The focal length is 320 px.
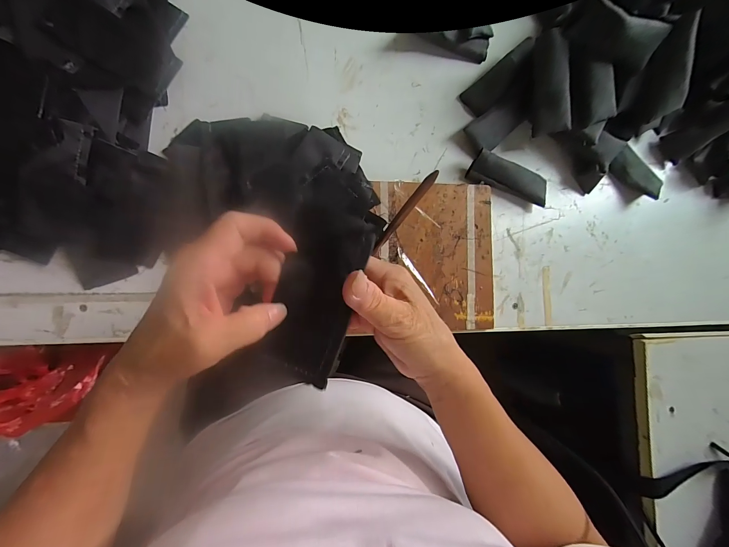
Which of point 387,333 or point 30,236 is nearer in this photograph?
point 387,333

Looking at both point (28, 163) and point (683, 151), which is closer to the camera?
point (28, 163)

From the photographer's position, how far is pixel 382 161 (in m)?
0.384

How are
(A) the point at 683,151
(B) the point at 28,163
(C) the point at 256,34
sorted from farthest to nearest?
(A) the point at 683,151
(C) the point at 256,34
(B) the point at 28,163

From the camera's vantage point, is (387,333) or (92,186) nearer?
(387,333)

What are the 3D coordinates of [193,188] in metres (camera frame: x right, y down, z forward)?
(-0.186, -0.093, 0.343)

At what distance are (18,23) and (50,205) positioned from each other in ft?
0.576

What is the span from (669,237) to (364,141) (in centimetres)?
43.0

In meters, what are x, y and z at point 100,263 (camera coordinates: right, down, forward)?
(-0.278, -0.010, 0.332)

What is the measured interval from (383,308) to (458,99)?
33.5 cm

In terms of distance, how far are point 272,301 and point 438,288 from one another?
227 millimetres

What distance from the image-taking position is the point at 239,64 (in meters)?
0.373

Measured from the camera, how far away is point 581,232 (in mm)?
419

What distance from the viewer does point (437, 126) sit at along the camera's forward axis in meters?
0.401

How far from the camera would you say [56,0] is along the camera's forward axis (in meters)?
0.311

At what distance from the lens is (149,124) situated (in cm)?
34.8

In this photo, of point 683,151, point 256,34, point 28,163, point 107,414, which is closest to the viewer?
point 107,414

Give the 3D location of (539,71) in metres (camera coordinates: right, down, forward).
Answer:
(0.202, -0.234, 0.366)

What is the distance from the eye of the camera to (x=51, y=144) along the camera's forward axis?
0.988ft

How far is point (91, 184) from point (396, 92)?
352 millimetres

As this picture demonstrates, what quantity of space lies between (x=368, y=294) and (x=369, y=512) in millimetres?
138

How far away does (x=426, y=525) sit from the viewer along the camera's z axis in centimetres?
19.2

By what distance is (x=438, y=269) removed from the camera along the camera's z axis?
378mm
